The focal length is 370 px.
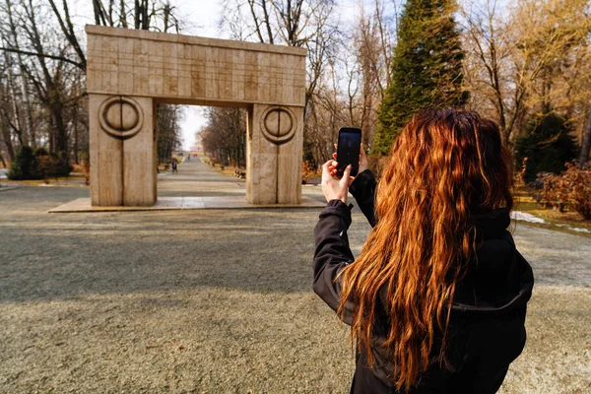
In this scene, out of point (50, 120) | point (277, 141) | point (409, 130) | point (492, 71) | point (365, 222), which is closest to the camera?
point (409, 130)

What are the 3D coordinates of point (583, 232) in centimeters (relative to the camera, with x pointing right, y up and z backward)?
(689, -86, -876)

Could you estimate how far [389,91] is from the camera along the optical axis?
2370 centimetres

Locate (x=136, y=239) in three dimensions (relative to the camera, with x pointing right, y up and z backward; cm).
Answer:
(-300, -81, -690)

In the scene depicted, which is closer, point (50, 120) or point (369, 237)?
point (369, 237)

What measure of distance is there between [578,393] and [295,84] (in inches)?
415

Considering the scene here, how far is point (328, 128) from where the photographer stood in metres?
36.7

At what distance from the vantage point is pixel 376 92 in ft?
97.0

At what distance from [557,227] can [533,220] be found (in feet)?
3.03

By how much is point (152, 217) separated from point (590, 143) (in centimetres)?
1872

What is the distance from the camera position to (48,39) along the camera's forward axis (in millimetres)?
23484

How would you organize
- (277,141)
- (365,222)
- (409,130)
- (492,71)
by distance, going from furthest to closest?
(492,71)
(277,141)
(365,222)
(409,130)

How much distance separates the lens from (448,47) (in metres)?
20.6

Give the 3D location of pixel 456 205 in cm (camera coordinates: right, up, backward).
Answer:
(46, -2, -104)

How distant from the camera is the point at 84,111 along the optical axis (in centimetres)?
3588

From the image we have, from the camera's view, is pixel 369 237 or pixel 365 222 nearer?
pixel 369 237

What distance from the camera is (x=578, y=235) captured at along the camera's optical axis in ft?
27.7

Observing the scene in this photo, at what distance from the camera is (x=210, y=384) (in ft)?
8.24

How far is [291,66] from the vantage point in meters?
11.5

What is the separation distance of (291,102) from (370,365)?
11048mm

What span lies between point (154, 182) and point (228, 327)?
8.99m

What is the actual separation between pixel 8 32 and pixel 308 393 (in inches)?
1084

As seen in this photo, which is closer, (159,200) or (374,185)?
(374,185)
